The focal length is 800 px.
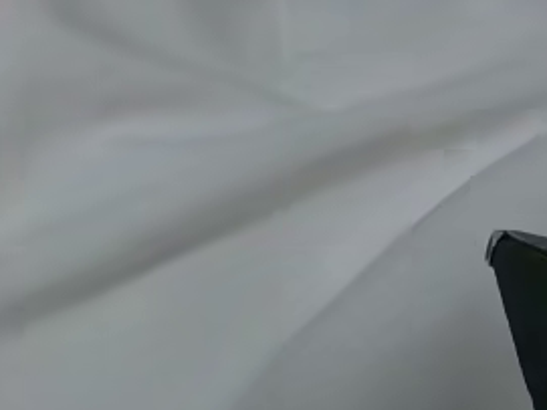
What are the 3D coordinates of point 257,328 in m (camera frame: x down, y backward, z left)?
(0.026, -0.168, 0.004)

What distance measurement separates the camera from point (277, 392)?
0.160 meters

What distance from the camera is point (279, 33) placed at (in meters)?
0.222

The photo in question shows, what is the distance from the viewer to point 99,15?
0.723 ft

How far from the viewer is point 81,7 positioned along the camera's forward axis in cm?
22.2

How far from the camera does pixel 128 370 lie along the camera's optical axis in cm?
16.2

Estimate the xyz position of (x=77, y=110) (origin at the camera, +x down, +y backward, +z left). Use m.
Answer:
(-0.024, -0.200, 0.050)

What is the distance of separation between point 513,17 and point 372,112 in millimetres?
52

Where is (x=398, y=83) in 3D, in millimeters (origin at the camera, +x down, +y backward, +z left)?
(-31, -211, -31)

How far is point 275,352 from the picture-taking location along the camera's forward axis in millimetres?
165

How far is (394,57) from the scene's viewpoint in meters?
0.216

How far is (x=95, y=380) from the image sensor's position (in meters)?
0.161

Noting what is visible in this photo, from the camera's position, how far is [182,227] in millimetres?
181

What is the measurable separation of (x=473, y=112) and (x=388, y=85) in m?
0.022

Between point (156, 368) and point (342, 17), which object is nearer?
point (156, 368)

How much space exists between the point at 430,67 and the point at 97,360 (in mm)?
115

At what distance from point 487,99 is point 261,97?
5.7cm

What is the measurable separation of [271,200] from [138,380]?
52mm

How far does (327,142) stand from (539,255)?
0.333ft
